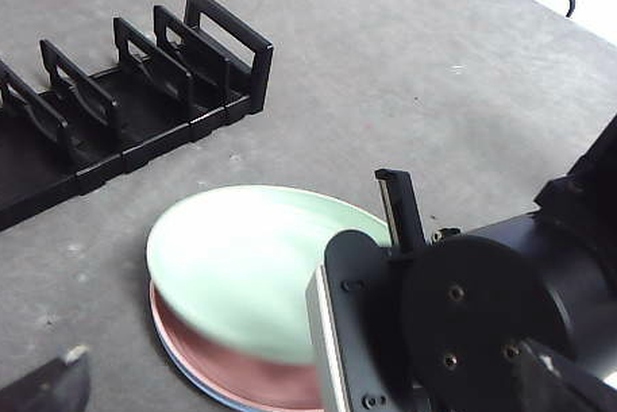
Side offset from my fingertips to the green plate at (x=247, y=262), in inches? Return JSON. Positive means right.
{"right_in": -1.8}
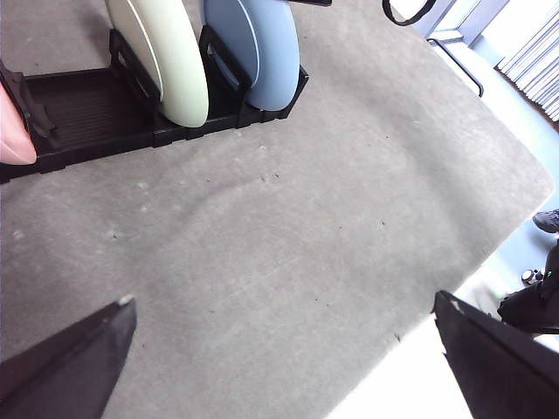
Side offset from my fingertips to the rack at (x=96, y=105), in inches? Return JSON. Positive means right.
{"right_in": -8.7}
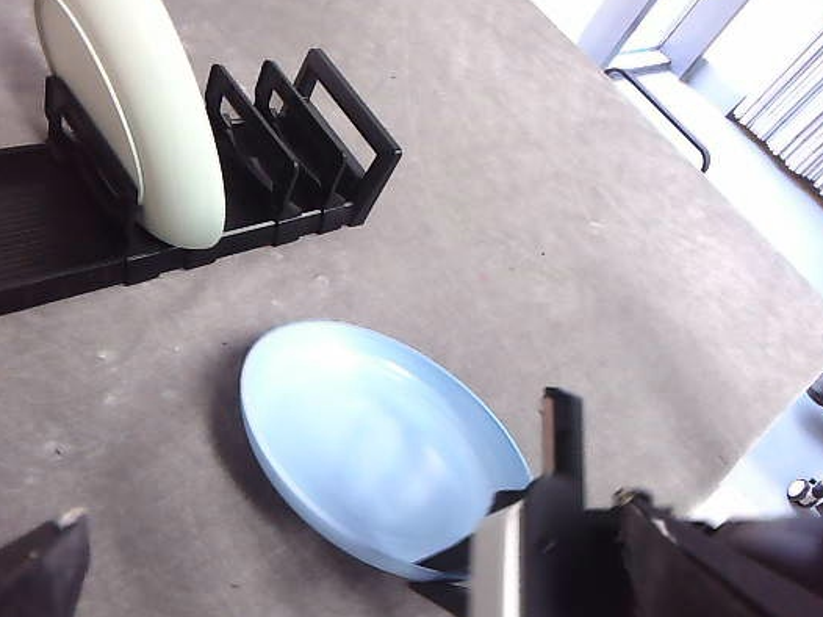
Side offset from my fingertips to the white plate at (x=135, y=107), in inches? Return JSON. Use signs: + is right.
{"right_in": -4.3}
